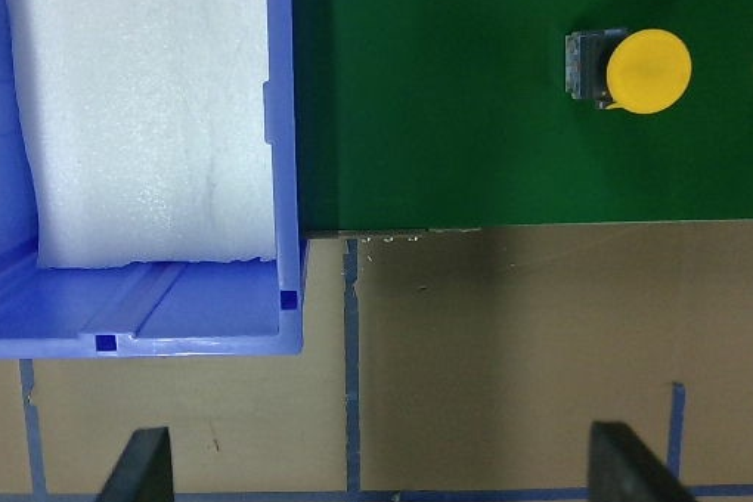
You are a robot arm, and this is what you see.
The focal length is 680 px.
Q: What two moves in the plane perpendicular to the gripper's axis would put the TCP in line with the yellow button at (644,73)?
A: right by 143 millimeters, then up by 97 millimeters
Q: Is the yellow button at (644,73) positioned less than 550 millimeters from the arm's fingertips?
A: yes
